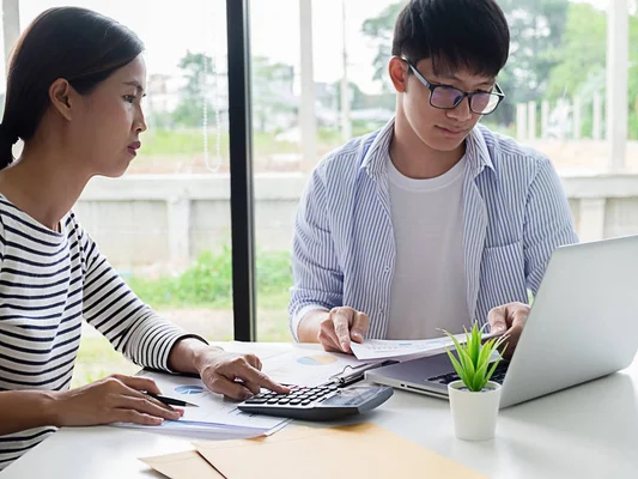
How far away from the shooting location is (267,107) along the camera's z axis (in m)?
2.47

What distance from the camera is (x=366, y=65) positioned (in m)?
2.45

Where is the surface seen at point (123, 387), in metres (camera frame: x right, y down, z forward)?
(-0.29, 0.22, 1.26)

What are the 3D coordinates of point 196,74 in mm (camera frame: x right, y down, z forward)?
(-365, -492, 2493)

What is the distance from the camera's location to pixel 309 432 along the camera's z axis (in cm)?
116

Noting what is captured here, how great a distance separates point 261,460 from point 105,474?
0.19 m

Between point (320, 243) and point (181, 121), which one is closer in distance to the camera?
point (320, 243)

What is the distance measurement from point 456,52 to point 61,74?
0.80 meters

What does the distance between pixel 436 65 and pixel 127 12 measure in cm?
113

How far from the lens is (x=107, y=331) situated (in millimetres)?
1652

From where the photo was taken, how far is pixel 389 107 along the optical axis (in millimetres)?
2468

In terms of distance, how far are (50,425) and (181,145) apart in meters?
1.40

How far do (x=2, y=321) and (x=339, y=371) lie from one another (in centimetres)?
58

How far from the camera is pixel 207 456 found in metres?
1.06

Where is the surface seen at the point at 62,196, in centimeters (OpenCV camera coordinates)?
(-48, -8, 156)

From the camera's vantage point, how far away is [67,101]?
5.06ft

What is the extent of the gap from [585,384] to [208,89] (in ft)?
4.94

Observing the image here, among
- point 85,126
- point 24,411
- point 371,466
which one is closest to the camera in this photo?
point 371,466

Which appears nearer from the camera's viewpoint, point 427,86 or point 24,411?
point 24,411

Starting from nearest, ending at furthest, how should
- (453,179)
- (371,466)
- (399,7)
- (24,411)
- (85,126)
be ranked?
(371,466), (24,411), (85,126), (453,179), (399,7)

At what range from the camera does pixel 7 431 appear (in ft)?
4.18

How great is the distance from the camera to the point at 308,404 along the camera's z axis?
1.23 metres

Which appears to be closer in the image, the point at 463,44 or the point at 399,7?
the point at 463,44
